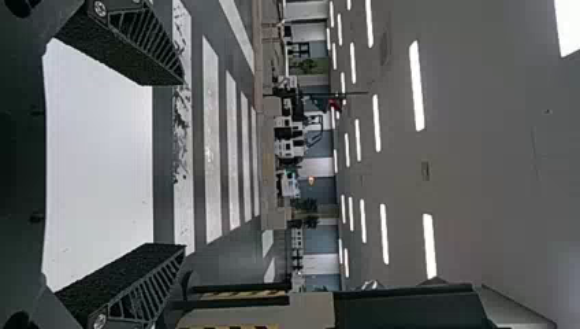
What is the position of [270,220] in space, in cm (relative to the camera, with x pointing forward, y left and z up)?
(662.1, 54.5, -126.3)

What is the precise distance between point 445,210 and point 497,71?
1.682 metres

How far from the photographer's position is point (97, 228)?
147.2cm

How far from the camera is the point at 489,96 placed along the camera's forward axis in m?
2.611

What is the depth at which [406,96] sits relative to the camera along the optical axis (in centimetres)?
465.7

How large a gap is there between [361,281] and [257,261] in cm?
438.2

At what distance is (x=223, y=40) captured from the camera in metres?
4.075

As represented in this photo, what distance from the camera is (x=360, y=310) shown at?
145.8 cm

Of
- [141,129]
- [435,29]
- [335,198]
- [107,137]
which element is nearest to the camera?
[107,137]

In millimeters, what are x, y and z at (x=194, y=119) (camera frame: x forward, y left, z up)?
(2879, 967, 419)

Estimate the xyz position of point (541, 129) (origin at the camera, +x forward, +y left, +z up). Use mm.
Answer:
(2054, -1718, 235)

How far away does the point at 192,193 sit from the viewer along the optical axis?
2.712 metres

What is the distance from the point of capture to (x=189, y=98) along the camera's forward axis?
277.2cm

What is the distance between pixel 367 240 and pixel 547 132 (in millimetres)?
6288

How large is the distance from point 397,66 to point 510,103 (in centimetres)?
295.4

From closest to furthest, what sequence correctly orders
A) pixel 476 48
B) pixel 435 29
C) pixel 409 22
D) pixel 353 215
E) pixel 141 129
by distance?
pixel 141 129 → pixel 476 48 → pixel 435 29 → pixel 409 22 → pixel 353 215

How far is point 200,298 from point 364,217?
235.10 inches

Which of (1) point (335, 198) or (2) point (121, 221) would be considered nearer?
(2) point (121, 221)

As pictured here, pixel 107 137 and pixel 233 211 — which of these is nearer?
pixel 107 137

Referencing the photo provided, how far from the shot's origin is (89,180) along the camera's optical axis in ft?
4.616

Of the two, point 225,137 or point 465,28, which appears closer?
point 465,28

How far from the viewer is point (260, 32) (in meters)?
6.692

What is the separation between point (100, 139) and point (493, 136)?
292.5 centimetres
